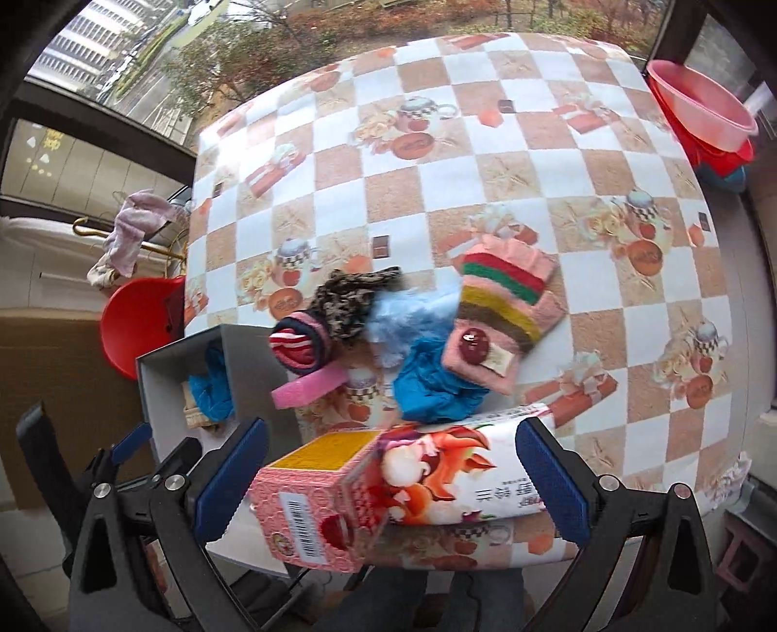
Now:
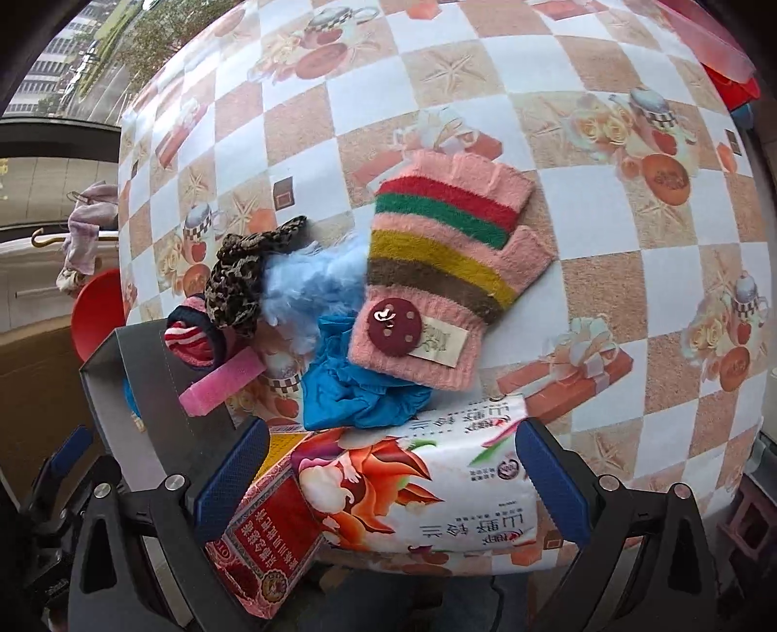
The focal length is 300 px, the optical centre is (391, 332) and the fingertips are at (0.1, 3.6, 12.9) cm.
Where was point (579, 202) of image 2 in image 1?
[584, 276]
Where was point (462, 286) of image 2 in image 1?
[511, 326]
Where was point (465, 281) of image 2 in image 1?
[513, 323]
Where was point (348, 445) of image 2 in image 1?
[426, 430]
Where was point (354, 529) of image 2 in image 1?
[422, 499]
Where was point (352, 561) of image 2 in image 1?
[388, 557]
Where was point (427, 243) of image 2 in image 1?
[493, 297]
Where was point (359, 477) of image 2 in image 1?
[437, 451]
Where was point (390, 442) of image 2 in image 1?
[459, 427]
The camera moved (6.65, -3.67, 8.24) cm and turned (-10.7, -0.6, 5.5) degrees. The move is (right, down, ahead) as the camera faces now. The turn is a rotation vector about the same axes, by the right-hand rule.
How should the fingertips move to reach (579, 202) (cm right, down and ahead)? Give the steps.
Same point in image 1: (584, 276)
Lens distortion: too large to triangulate
Estimated depth: about 15.7 cm
Right of the camera: about 12.5 cm
Down from the camera: about -8.6 cm
From the fingertips = (right, down, depth) - fingertips = (12.5, -8.6, 15.7) - (0.1, 3.6, 12.9) = (12.4, -12.2, 2.8) cm
Would closing now pinch that exact spot? no
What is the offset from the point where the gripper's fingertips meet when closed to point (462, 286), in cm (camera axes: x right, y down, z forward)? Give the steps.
Same point in image 1: (511, 326)
Lens distortion: too large to triangulate
Estimated depth: about 16.0 cm
Right of the camera = (x - centre x) * depth / focal length = (462 - 391) * 16.0 / 300 = 3.8 cm
Down from the camera = (y - centre y) * depth / focal length = (286 - 332) * 16.0 / 300 = -2.5 cm
From the fingertips = (right, down, depth) - fingertips = (3.8, -2.5, 16.0) - (0.1, 3.6, 12.9) = (3.7, -6.1, 3.1) cm
Would closing now pinch that exact spot? no
